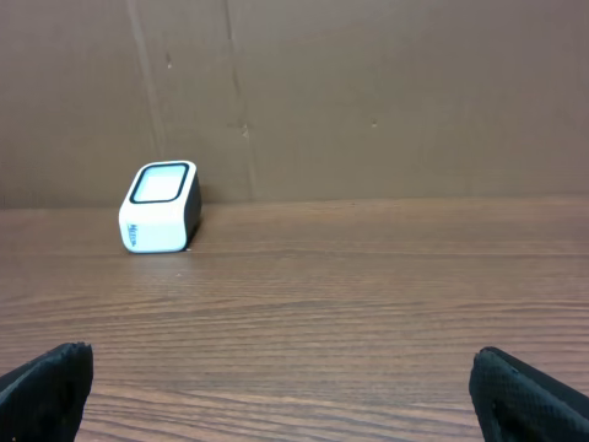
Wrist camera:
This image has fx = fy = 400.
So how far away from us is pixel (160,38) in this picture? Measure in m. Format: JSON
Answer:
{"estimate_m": 0.558}
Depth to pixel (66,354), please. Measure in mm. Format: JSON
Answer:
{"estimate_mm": 85}
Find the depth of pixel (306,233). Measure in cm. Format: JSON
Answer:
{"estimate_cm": 53.8}
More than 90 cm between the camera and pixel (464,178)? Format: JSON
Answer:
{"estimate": false}
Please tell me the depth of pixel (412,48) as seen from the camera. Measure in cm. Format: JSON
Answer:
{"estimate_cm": 52.0}
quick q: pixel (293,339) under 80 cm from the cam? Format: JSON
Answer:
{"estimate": true}
